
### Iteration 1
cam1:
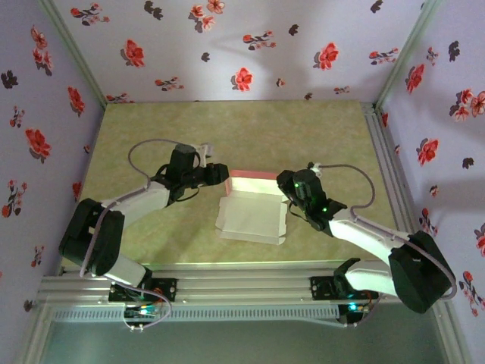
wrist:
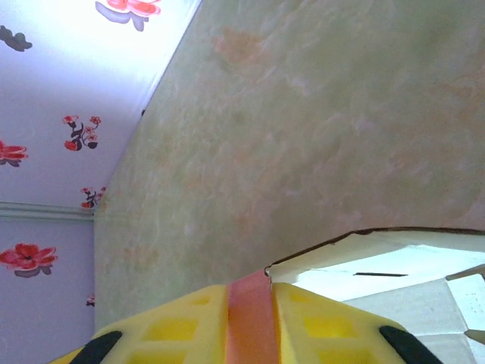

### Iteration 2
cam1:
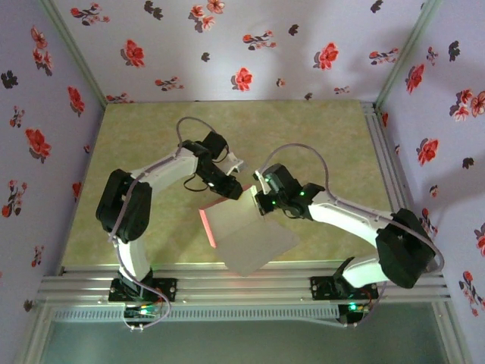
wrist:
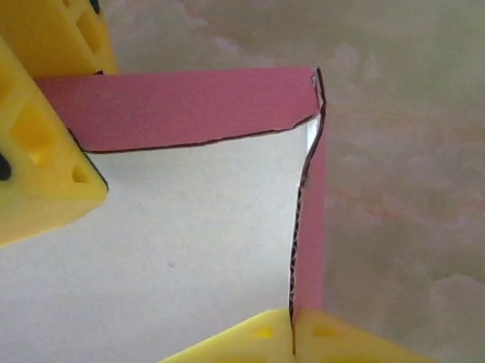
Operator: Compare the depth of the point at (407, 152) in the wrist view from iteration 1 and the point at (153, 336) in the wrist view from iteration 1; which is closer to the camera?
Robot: point at (153, 336) in the wrist view from iteration 1
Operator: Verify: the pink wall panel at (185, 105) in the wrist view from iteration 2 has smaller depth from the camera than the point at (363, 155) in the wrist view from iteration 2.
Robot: Yep.
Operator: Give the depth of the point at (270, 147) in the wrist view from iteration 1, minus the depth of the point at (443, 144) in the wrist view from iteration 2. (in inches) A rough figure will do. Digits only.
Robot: 4
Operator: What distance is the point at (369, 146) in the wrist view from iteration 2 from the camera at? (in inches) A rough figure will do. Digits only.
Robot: 7
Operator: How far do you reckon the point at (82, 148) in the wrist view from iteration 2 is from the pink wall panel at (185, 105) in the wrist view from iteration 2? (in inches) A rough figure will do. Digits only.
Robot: 1
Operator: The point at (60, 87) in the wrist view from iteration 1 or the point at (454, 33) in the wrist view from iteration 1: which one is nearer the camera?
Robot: point at (454, 33) in the wrist view from iteration 1
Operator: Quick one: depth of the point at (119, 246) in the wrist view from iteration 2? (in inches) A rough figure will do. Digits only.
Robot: 5
